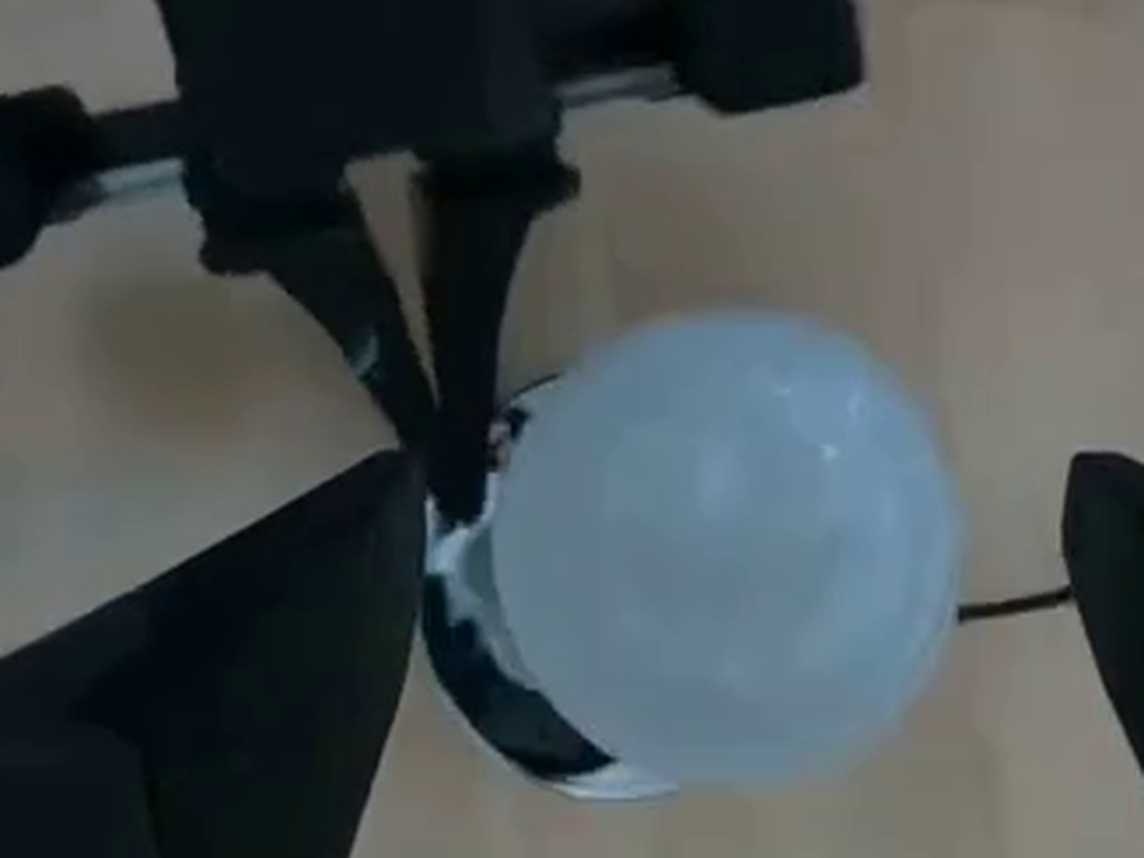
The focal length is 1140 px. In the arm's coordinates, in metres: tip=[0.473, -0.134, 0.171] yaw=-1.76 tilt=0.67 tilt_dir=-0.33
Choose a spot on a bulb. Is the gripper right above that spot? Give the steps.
Bulb: pixel (711, 541)
Where the gripper would land: (674, 536)
Gap right in the image ≈ 0.005 m
Gap up in the image ≈ 0.000 m
Image right, in the arm's axes = (cos(yaw), sin(yaw)) = (cos(-1.76), sin(-1.76)) = (-0.188, -0.982)
Image up, in the arm's axes = (-sin(yaw), cos(yaw)) = (0.982, -0.188)
Move = gap right × image right + gap up × image up = 0.005 × (-0.188, -0.982) + 0.000 × (0.982, -0.188) = (-0.001, -0.005) m
Goal = tip + move = (0.473, -0.134) + (-0.001, -0.005) = (0.472, -0.139) m
Distance to move = √((-0.001)² + (-0.005)²) = 0.005 m
Lined up (within 0.02 m)? 0.005 < 0.02, so yes
